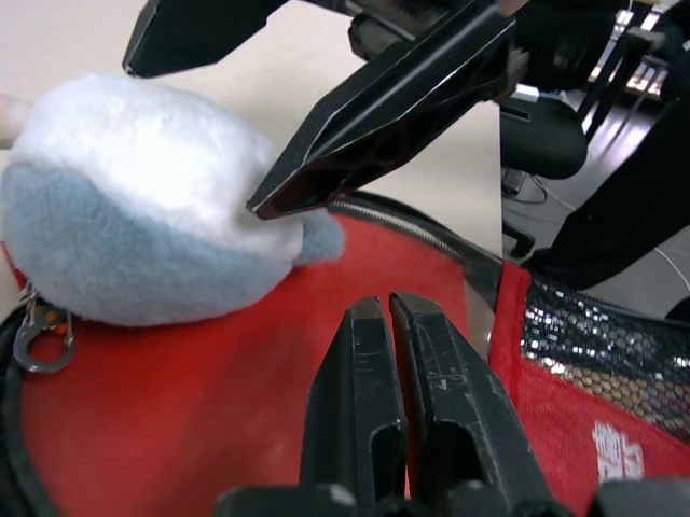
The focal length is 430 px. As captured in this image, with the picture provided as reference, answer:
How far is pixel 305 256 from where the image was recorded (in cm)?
14.1

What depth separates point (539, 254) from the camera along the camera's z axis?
111.6 centimetres

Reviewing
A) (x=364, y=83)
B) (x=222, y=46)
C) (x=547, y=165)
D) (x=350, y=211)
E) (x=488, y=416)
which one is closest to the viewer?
(x=488, y=416)

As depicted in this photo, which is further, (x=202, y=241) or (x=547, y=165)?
(x=547, y=165)

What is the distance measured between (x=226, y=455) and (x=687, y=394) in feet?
0.541

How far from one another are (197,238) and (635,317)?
0.168 metres

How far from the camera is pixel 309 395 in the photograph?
7.1cm

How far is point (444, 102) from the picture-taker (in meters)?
0.103

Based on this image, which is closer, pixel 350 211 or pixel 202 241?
pixel 202 241

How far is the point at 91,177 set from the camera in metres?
0.097

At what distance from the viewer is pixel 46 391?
0.406 ft

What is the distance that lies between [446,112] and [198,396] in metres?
0.110

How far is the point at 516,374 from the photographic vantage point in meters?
0.150

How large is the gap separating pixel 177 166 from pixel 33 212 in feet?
0.112

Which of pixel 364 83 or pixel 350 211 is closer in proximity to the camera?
pixel 364 83

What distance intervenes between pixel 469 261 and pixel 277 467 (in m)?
0.115

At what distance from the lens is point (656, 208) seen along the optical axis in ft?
2.737

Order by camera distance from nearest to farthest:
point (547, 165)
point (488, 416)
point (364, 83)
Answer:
1. point (488, 416)
2. point (364, 83)
3. point (547, 165)

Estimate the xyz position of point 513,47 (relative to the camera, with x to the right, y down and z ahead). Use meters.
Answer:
(0.044, -0.056, 0.109)

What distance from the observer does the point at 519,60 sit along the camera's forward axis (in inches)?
4.62

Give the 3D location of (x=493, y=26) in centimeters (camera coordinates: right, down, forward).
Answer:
(3.6, -5.8, 10.2)

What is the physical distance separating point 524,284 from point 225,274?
0.122 meters

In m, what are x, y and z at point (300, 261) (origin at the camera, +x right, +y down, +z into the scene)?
(-0.015, -0.001, 0.142)
